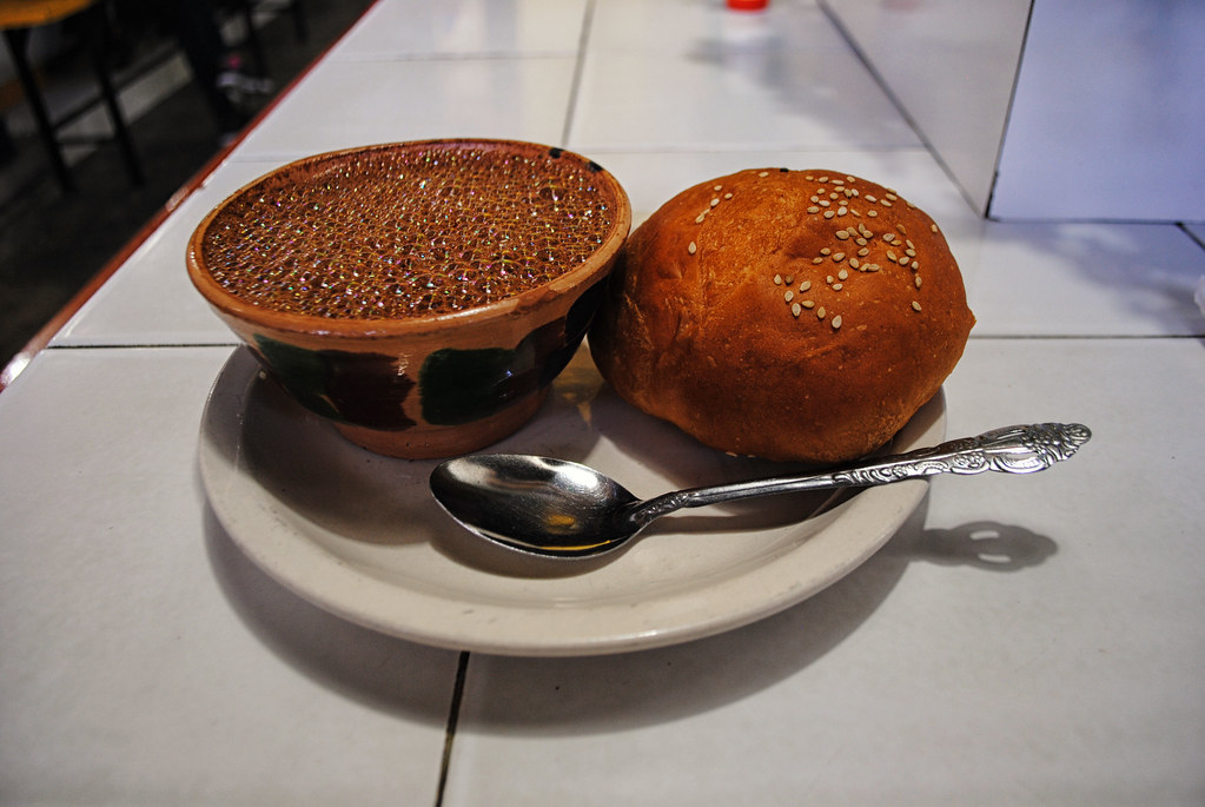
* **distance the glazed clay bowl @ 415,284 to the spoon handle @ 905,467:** 132 millimetres
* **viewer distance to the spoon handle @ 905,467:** 259 millimetres
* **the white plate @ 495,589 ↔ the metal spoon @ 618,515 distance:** 38 millimetres
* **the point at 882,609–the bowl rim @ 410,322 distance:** 136 millimetres
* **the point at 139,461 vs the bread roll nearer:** the bread roll
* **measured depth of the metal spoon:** 272 millimetres
